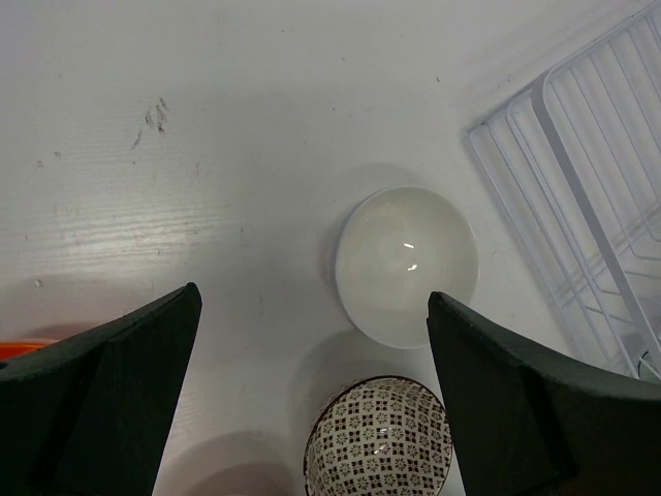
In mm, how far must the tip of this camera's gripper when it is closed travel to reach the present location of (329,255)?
189

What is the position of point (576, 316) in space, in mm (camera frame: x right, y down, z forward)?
(261, 70, 421)

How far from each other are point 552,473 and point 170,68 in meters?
0.329

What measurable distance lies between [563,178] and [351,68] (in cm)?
24.8

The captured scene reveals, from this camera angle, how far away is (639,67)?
1.474ft

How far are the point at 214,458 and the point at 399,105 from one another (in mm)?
329

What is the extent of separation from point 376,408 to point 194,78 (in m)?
0.286

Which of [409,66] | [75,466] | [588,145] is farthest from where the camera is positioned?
[588,145]

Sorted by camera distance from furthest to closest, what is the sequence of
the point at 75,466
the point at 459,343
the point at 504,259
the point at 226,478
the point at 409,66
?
1. the point at 504,259
2. the point at 409,66
3. the point at 226,478
4. the point at 459,343
5. the point at 75,466

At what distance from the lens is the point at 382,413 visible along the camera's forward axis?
307mm

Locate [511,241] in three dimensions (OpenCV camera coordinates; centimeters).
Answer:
(17.9, -0.9, 39.5)

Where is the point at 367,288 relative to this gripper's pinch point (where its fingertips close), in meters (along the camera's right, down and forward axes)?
(0.037, 0.013, 0.176)

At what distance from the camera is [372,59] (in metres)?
0.350

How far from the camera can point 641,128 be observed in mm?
450

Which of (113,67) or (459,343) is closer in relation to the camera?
(459,343)

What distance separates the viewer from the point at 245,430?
0.317m

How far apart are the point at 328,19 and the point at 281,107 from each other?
0.293ft

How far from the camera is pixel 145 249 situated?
29.5 cm

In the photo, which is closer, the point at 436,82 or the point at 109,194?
the point at 109,194

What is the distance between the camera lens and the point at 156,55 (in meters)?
0.297

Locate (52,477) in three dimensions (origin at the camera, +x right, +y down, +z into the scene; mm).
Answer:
(-51, 42, 74)

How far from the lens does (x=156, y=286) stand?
0.975 feet

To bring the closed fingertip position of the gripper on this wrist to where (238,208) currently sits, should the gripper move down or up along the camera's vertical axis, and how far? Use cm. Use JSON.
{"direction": "up", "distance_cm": 5.1}

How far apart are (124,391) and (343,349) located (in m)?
0.259

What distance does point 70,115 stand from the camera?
11.03 inches

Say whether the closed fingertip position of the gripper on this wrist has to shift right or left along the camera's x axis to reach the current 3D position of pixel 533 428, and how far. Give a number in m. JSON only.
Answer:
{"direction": "right", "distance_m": 0.042}

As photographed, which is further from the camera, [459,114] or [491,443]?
[459,114]
